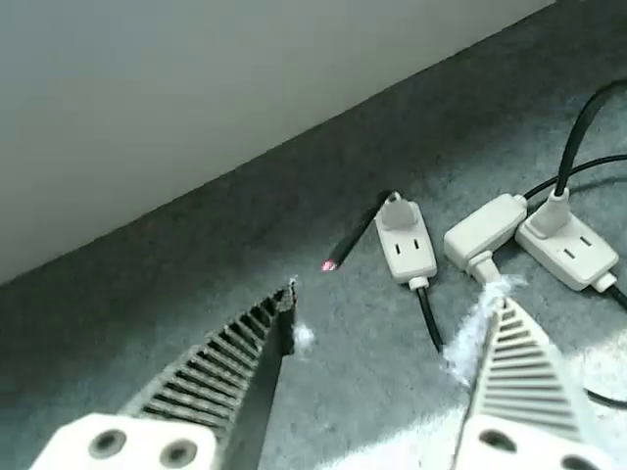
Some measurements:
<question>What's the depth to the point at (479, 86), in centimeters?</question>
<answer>33.9 cm</answer>
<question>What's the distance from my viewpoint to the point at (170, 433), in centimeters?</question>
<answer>7.3 cm</answer>
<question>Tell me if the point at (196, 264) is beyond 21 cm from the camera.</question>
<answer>yes</answer>
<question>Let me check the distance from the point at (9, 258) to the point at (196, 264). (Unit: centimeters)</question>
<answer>15.8 cm</answer>
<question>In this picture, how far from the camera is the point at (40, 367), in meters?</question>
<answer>0.339 m</answer>
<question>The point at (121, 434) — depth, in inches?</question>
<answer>2.9 in</answer>
